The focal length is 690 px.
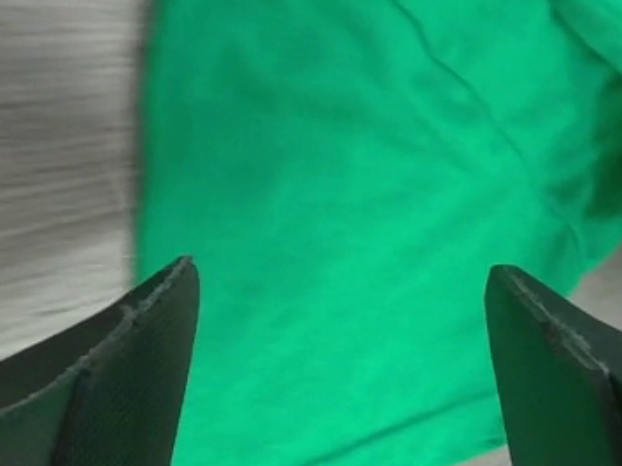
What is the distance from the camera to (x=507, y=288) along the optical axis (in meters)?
0.127

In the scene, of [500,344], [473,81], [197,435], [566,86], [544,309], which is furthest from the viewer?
[566,86]

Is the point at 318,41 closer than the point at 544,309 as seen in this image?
No

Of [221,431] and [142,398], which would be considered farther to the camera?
[221,431]

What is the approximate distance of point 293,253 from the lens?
0.637 feet

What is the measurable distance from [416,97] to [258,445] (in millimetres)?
113

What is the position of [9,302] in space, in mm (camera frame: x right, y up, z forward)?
(-66, -15, 157)

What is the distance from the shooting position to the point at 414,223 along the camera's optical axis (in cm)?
21.8

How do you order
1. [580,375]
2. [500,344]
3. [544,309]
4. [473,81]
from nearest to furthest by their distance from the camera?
1. [580,375]
2. [544,309]
3. [500,344]
4. [473,81]

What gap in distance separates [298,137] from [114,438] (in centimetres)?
10.3

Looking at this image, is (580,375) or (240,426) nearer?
(580,375)

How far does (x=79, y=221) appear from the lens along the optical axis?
161 millimetres

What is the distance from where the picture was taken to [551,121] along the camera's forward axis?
24.3 centimetres

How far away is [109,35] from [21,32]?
0.059 feet

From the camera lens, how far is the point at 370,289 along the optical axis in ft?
0.706

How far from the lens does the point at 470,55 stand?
0.211m

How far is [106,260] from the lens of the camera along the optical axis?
167 millimetres

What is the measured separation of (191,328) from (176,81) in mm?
57

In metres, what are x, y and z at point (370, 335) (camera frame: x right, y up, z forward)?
(0.019, -0.032, 0.221)

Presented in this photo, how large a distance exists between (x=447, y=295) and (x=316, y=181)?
0.244 feet

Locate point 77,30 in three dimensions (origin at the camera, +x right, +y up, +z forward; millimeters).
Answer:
(-50, 43, 148)

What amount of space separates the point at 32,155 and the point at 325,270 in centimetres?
8.7

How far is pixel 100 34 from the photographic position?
15.1 centimetres
